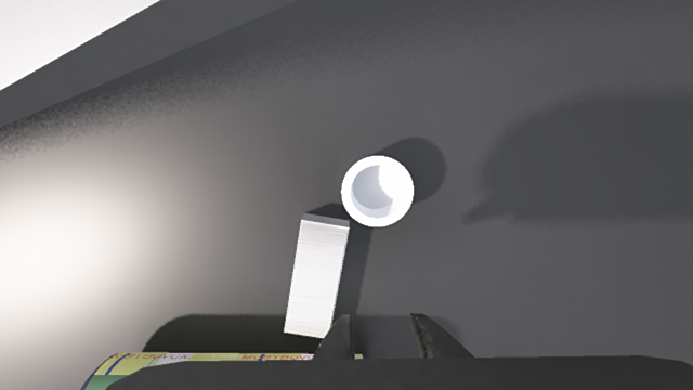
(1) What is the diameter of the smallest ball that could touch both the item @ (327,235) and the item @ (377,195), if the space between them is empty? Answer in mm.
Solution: 6
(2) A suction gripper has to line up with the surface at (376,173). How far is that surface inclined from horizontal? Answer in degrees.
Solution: 0
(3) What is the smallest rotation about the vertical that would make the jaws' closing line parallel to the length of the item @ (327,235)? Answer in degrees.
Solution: 79
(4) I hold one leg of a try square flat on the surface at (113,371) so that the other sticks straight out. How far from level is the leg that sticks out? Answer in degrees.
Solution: 10
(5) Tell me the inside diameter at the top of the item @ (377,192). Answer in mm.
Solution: 25
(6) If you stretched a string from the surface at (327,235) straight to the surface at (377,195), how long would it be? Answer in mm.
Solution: 32
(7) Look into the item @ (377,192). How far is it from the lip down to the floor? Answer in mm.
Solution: 14
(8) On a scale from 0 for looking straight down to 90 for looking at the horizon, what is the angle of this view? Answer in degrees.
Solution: 11
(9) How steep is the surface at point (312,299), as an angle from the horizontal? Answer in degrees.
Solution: 0
